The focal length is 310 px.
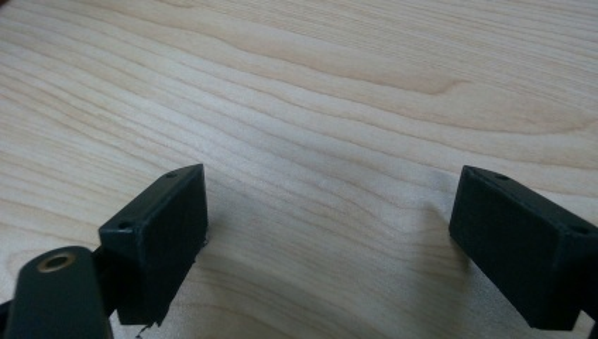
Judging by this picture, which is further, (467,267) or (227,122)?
(227,122)

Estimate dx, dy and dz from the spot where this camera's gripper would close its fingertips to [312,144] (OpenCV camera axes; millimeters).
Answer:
(-4, -16, 5)

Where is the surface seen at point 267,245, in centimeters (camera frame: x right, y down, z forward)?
(-1.0, 2.5, 10.1)

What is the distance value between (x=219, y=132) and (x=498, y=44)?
0.13 m

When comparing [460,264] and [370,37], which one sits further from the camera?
[370,37]

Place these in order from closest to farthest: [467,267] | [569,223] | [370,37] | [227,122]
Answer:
[569,223] < [467,267] < [227,122] < [370,37]

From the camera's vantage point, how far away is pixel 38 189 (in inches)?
4.37

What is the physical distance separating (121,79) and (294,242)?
105 millimetres

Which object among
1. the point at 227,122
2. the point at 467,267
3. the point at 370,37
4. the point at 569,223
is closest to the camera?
the point at 569,223

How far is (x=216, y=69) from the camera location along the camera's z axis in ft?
0.45

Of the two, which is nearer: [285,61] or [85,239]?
[85,239]

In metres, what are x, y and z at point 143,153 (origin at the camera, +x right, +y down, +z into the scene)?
(-0.060, -0.006, 0.117)

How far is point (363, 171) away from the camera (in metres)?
0.11

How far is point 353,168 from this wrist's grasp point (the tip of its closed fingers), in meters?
0.01

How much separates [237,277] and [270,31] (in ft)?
0.37

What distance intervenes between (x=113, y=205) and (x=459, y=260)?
0.12 meters

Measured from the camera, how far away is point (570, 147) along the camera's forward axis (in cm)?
11.6

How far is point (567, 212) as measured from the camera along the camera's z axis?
0.06 m

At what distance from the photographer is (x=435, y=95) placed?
12.8 centimetres

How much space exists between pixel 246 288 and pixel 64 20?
0.16 m

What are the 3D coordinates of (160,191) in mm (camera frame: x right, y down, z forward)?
(-33, 5, 74)

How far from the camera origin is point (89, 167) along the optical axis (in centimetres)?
11.5

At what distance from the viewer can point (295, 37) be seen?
14.5cm

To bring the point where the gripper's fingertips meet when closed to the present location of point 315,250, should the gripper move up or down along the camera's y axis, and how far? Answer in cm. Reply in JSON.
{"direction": "down", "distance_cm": 2.0}

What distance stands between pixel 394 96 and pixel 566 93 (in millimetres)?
72

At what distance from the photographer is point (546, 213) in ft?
0.20

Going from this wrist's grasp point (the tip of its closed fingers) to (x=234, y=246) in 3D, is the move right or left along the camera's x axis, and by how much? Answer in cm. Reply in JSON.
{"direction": "left", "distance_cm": 3.0}
